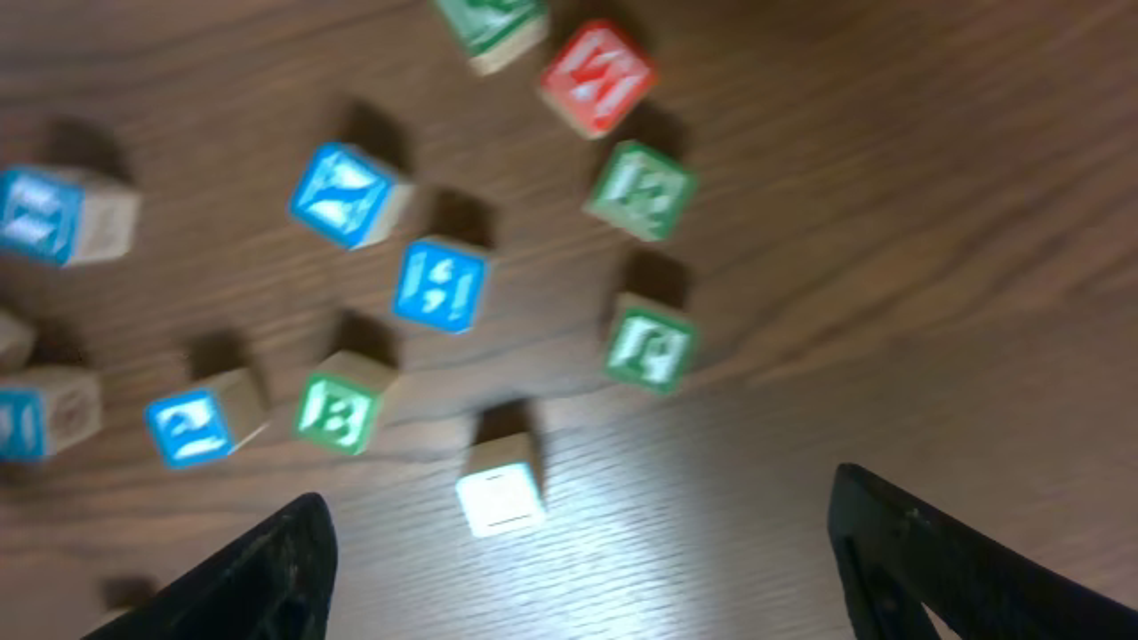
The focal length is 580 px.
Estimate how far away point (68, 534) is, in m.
0.285
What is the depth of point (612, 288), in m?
0.257
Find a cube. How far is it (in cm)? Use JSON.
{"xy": [203, 420], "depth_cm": 23.9}
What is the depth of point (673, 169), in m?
0.217
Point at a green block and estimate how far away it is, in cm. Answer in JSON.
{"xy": [646, 187], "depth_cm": 21.8}
